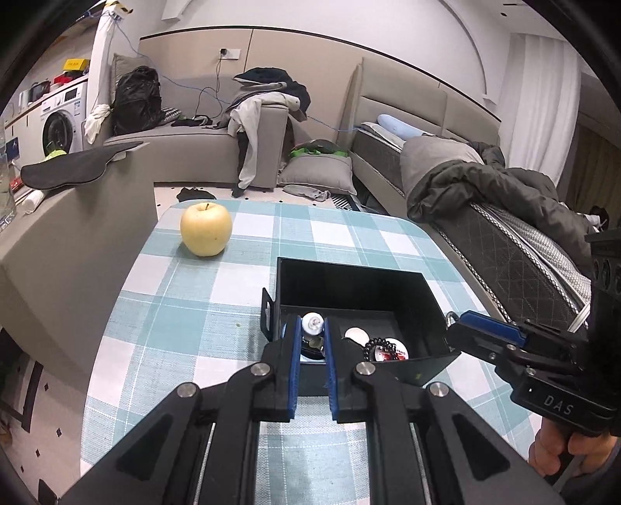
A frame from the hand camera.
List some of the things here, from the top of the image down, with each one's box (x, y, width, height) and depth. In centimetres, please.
1. bed: [337, 59, 247, 269], 50.4 cm
2. gray sofa: [105, 105, 183, 83], 106.1 cm
3. gray pillow: [278, 154, 79, 41], 139.1 cm
4. yellow apple: [180, 202, 52, 54], 28.1 cm
5. black box: [260, 258, 200, 138], 29.4 cm
6. white round lid: [344, 327, 26, 20], 26.6 cm
7. black beaded bracelet: [364, 338, 34, 23], 24.5 cm

